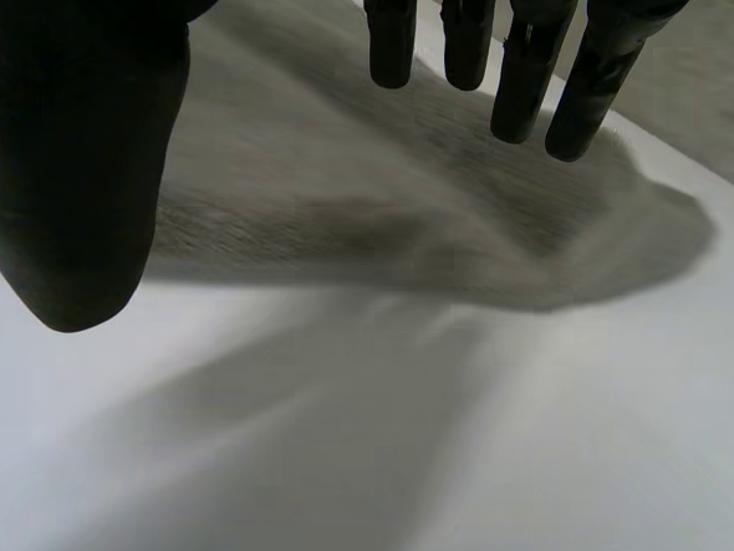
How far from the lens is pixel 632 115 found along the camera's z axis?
66.0cm

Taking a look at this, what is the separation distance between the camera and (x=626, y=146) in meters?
0.572

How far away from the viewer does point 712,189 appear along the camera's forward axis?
22.20 inches

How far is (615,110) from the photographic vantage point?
2.197 feet

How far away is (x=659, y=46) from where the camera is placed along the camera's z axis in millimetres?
616

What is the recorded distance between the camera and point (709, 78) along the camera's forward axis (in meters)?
0.593

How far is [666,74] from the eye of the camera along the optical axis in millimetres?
621

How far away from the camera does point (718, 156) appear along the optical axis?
0.611 m
